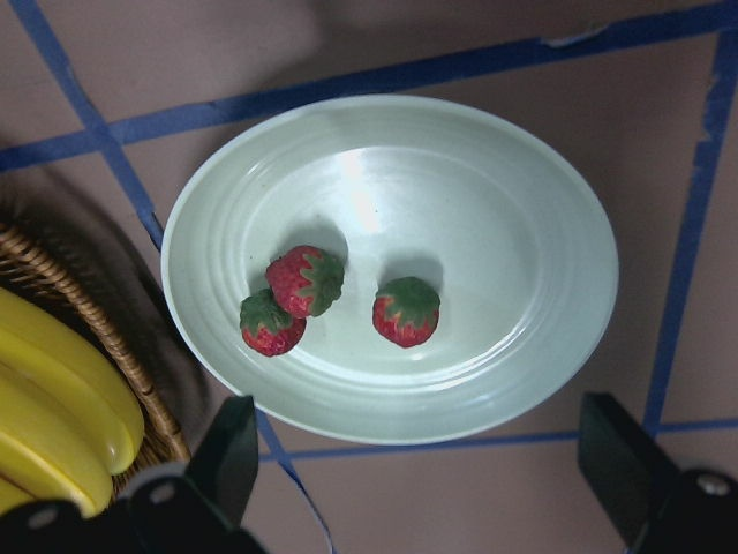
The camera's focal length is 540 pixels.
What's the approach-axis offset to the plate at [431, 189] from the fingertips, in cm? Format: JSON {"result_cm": 7.2}
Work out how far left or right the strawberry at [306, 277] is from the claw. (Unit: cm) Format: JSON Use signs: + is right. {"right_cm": -4.3}
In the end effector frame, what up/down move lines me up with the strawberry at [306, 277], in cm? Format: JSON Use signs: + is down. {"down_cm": -2.4}
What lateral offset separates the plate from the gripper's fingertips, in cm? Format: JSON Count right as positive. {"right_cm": 0.9}
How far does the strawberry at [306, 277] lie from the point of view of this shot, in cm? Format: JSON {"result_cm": 22.4}
